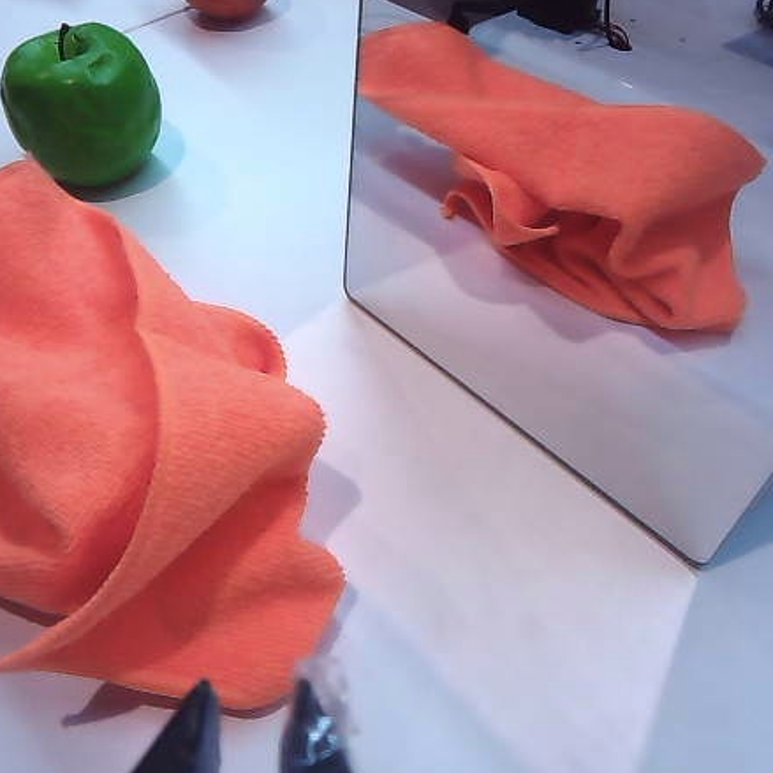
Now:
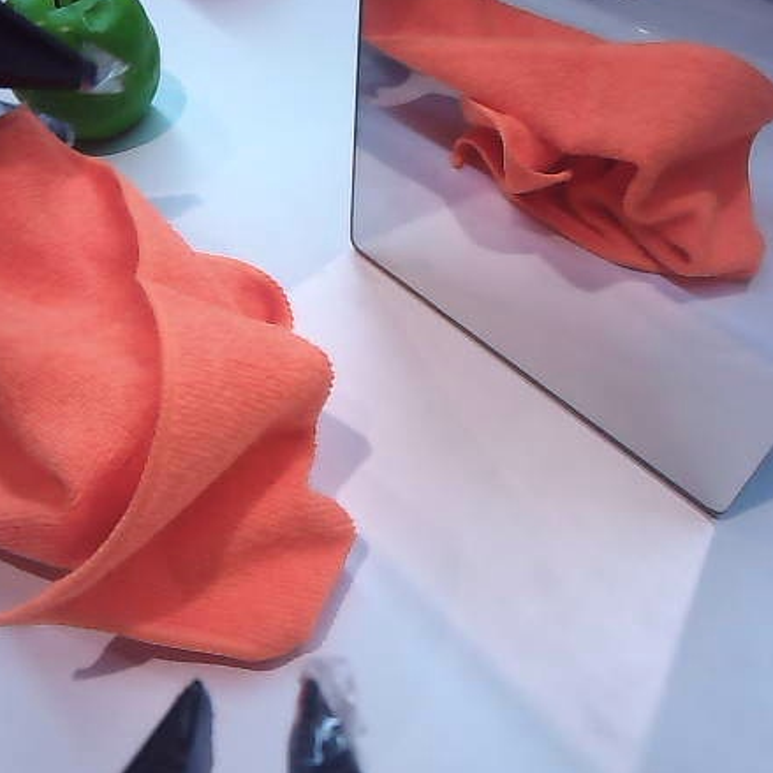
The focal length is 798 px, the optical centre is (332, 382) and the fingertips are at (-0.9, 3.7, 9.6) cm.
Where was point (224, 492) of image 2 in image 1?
[216, 540]
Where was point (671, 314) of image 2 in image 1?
[655, 365]
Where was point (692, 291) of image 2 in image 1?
[676, 343]
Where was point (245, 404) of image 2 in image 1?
[239, 454]
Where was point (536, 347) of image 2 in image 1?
[523, 397]
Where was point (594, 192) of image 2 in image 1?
[580, 246]
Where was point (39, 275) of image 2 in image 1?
[39, 322]
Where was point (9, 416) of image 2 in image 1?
[6, 462]
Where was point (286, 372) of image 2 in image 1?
[279, 422]
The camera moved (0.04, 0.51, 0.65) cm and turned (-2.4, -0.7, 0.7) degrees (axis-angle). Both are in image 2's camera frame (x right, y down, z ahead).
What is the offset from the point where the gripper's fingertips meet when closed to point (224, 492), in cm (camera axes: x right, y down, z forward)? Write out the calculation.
In image 1: (216, 540)
Lens distortion: small, but the shift is too small to rely on once the turn is undone
Depth ≈ 25.8 cm
Right of the camera = (x − centre x) × depth / focal length = (224 − 332) × 25.8 / 798 = -3.5 cm
Down from the camera = (y − centre y) × depth / focal length = (492 − 382) × 25.8 / 798 = 3.6 cm
Offset = (right, down, depth) − fingertips = (-3.5, 3.6, 25.8) − (-0.9, 3.7, 9.6) = (-2.6, -0.1, 16.2) cm
Would closing now pinch that exact spot? no
